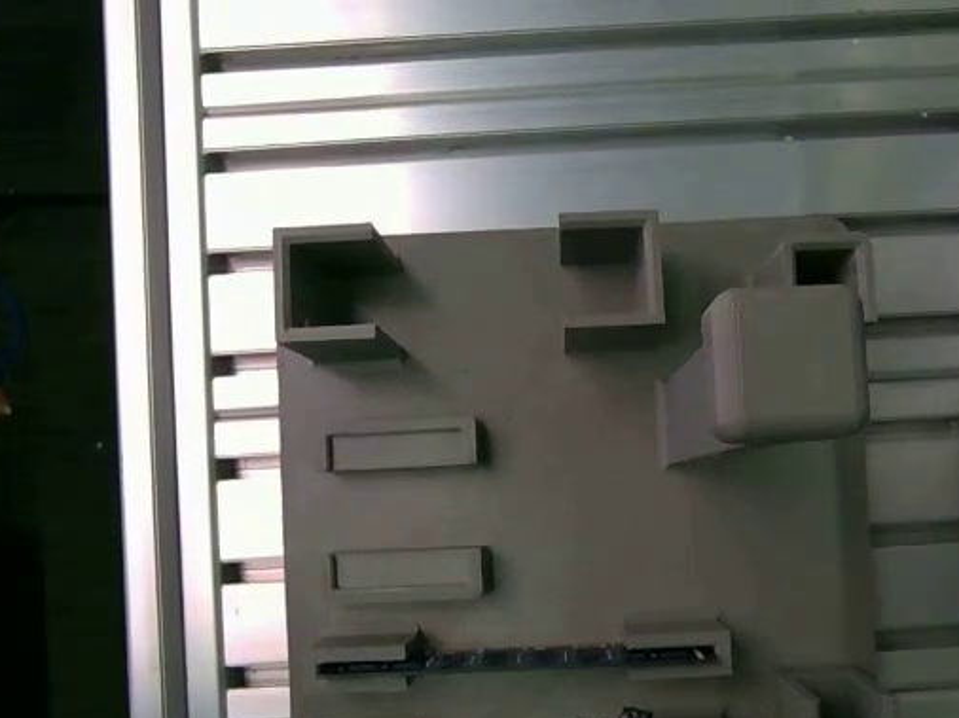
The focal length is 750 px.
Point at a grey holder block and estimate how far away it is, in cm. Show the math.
Pixel: (325, 266)
Endpoints: (336, 227), (341, 361)
Span in pixels = sqrt((341 - 336)**2 + (361 - 227)**2) = 134 px
Real span ~ 4.6 cm
Depth = focal length * real span / span in pixels = 750 * 4.6 / 134 = 25.7 cm
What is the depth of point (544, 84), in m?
0.290
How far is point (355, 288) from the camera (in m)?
0.281
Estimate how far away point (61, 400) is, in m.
1.085
